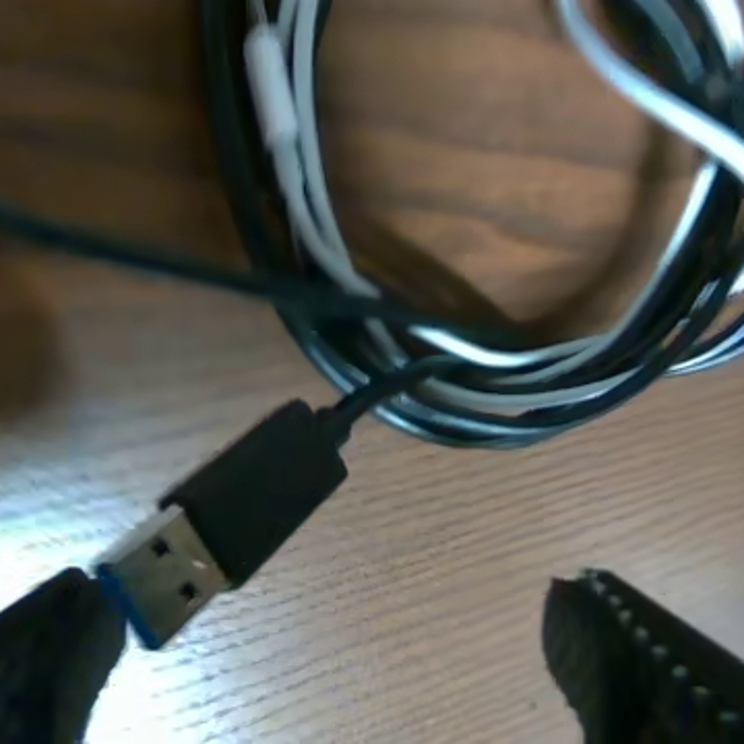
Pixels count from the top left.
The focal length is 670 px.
### Let me know the depth of the black USB plug at <193, 554>.
A: 0.6 in
B: 3.4 in
C: 1.9 in
D: 1.1 in
B: 3.4 in

### In the gripper's own coordinates, how far up or down is the black USB plug at <193, 554> from its approach axis?
0.5 in up

### Side of the black USB plug at <193, 554> with respect to the end effector: left or right?
A: left
B: right
A: left

